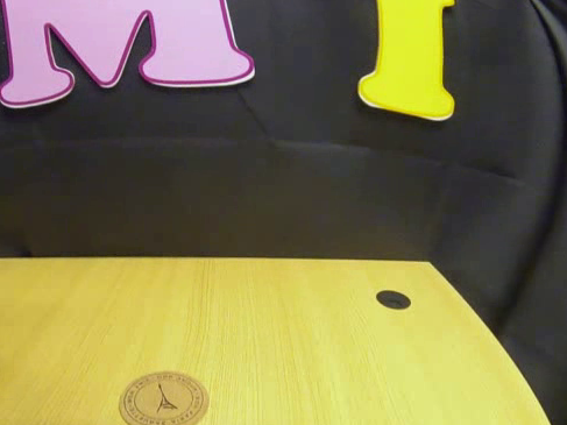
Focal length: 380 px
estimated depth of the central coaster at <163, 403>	29 cm
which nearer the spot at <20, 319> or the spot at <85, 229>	the spot at <20, 319>
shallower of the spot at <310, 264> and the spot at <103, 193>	the spot at <103, 193>
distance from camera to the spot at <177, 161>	54 cm
